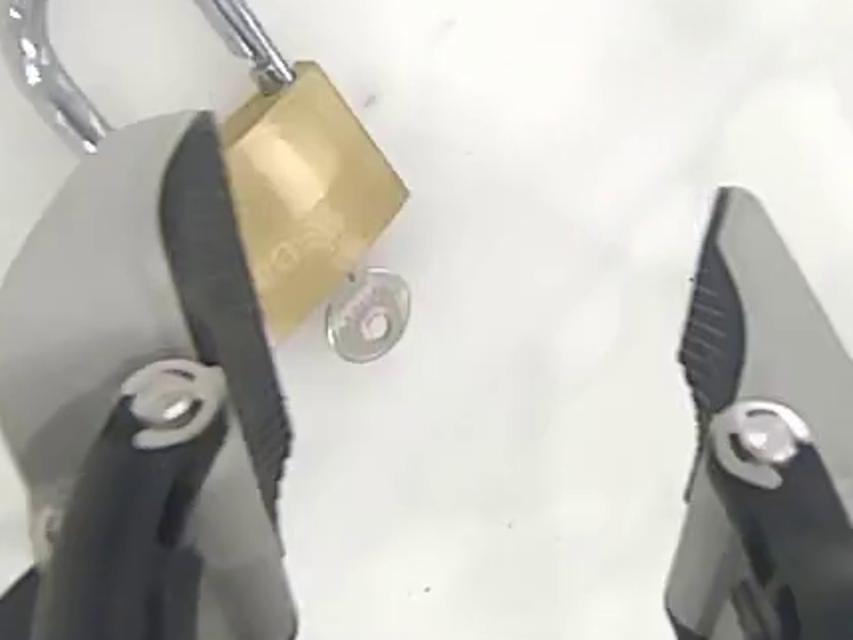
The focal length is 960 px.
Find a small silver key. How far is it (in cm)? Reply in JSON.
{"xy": [362, 322], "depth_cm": 18.9}
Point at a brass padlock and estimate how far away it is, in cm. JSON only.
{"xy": [313, 191], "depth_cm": 16.8}
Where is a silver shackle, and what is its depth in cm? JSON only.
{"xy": [100, 2], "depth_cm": 15.4}
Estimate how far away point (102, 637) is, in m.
0.07
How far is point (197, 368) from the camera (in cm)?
9.4
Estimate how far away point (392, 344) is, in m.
0.20
